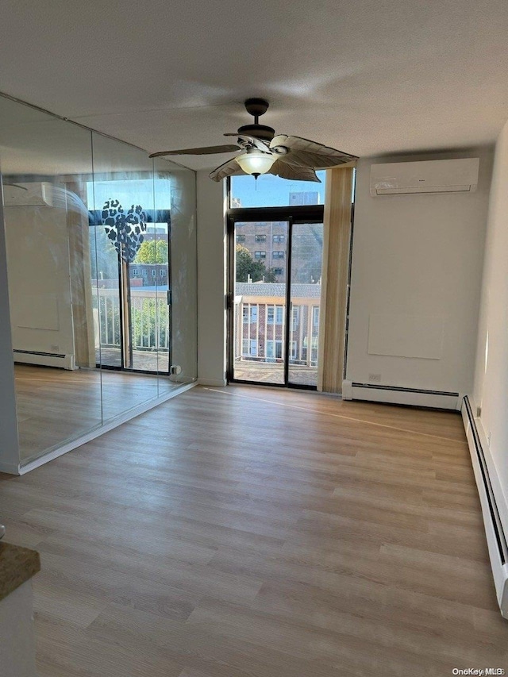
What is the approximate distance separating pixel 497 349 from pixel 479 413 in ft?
2.92

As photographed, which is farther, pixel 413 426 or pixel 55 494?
pixel 413 426

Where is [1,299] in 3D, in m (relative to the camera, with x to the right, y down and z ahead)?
(-1.69, -0.26, 3.11)

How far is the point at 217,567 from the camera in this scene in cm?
232

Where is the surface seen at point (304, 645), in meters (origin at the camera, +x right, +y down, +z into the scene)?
(0.20, 1.22, 1.85)

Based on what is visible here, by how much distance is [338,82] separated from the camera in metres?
2.80

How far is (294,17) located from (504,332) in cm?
215

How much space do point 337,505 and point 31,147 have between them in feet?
10.3

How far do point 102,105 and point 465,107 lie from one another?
8.29 ft

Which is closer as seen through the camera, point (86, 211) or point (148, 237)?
point (86, 211)

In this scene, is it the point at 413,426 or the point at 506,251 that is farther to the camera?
the point at 413,426

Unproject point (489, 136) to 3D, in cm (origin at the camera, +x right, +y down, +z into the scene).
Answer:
(199, -171, 394)

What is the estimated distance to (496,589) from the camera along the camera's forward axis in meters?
2.13

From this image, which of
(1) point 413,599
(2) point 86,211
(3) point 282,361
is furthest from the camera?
(3) point 282,361

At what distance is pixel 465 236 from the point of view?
4559mm

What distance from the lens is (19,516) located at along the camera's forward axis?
2738mm

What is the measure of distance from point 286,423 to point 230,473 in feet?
3.89

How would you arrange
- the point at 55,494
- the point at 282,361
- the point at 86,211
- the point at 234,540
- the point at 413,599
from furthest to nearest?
the point at 282,361
the point at 86,211
the point at 55,494
the point at 234,540
the point at 413,599

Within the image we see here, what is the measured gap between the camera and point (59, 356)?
3600 mm

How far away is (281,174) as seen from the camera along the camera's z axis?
338 centimetres

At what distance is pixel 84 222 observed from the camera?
373 cm

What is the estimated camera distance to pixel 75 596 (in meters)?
2.10

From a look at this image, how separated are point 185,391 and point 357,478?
8.87ft
